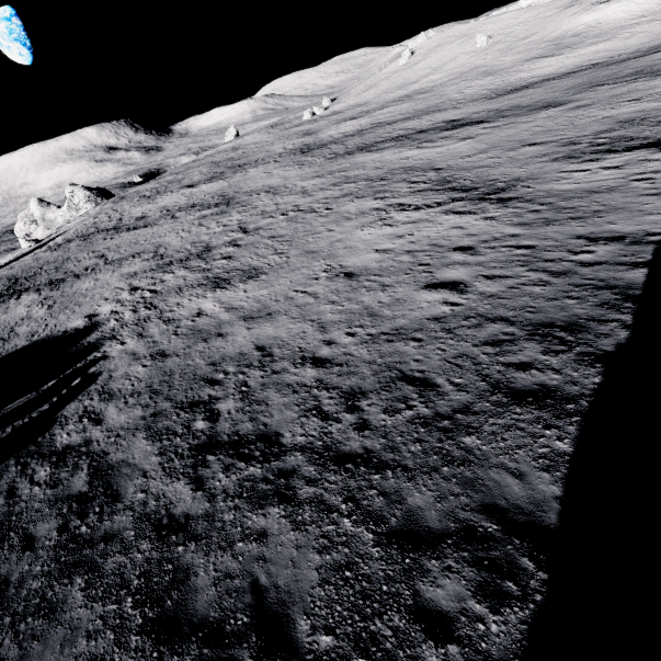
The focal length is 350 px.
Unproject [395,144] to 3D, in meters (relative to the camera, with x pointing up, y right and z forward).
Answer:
(20.41, 7.04, 38.67)

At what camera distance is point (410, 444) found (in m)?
7.41

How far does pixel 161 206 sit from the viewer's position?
47744 millimetres

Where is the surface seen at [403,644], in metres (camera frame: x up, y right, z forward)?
(-4.05, 0.94, 4.51)

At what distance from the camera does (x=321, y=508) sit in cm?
670

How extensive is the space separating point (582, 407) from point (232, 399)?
29.1ft

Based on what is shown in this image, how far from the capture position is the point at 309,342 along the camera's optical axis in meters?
12.3

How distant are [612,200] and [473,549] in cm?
1606

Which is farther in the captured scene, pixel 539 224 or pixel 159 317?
pixel 159 317

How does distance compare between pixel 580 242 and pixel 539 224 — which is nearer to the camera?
pixel 580 242

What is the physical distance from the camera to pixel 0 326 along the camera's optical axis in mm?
22841

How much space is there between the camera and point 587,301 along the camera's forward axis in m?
9.78

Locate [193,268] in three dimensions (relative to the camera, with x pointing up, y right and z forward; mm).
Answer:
(4052, -8918, 22720)

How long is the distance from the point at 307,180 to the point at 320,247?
19.2m

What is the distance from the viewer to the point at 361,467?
7269 mm

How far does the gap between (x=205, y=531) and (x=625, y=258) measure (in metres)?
14.0

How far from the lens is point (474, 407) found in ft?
25.6

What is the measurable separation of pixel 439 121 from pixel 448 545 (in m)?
48.8

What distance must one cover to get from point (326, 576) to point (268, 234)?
2201cm

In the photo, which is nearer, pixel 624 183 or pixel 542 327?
pixel 542 327

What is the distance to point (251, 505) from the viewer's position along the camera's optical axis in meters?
7.27

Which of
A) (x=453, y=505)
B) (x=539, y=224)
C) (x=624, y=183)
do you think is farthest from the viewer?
(x=624, y=183)

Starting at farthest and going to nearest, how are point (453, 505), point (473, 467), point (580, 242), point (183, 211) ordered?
1. point (183, 211)
2. point (580, 242)
3. point (473, 467)
4. point (453, 505)
